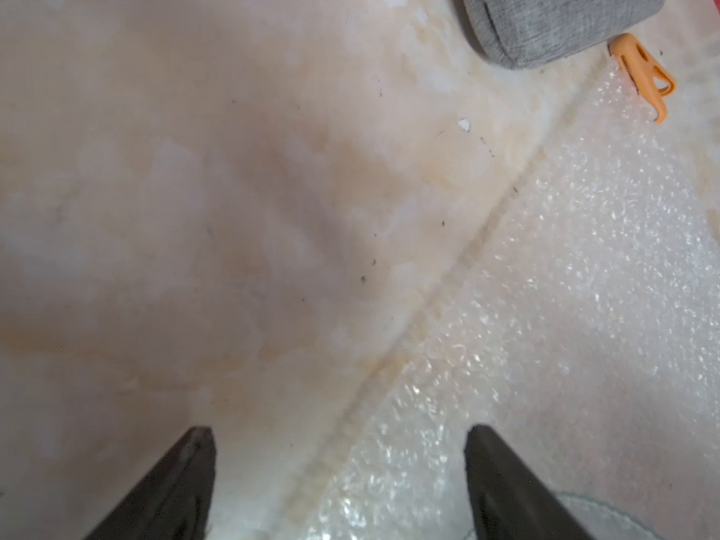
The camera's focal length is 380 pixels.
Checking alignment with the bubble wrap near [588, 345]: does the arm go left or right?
Right

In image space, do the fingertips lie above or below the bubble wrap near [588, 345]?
Below

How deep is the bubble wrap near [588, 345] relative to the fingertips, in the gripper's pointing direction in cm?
About 9.3cm

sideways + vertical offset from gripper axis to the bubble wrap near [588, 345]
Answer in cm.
13.6cm right / 5.4cm down

